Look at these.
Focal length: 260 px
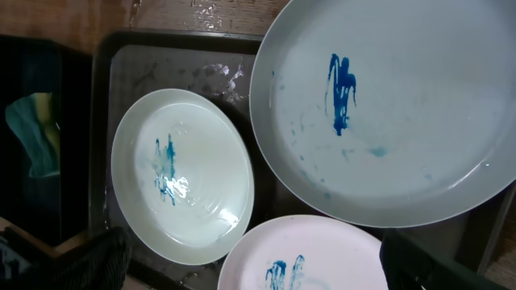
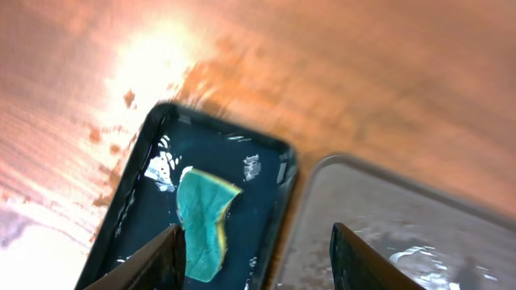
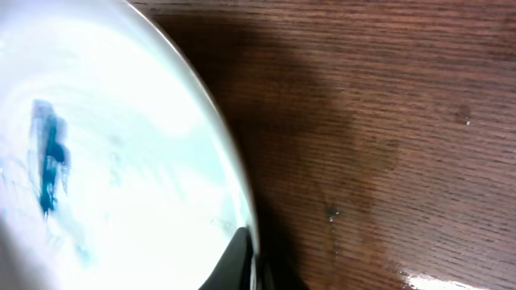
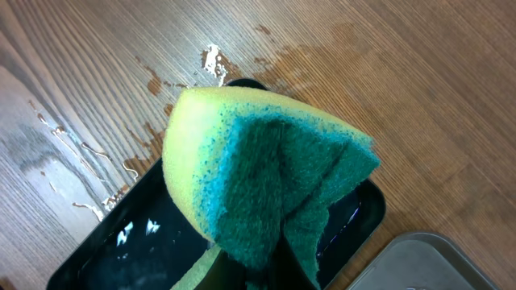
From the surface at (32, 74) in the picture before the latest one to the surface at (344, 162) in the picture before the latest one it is 6.1 inches.
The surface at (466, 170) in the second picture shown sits 14.9 inches from the camera.
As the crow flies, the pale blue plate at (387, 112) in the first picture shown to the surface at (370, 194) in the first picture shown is 2.6 inches.
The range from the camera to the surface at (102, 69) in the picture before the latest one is 4.6 inches.
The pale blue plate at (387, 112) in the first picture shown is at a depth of 7.5 inches.
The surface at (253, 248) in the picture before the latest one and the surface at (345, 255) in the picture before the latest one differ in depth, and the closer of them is the surface at (253, 248) in the picture before the latest one.
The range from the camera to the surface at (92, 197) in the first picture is 13.6 inches.
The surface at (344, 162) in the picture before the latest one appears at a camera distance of 3.8 inches.
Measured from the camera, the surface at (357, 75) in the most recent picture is 11.1 inches away.
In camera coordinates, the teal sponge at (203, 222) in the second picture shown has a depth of 12.0 inches.
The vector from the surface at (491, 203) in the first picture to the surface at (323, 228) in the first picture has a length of 4.7 inches.
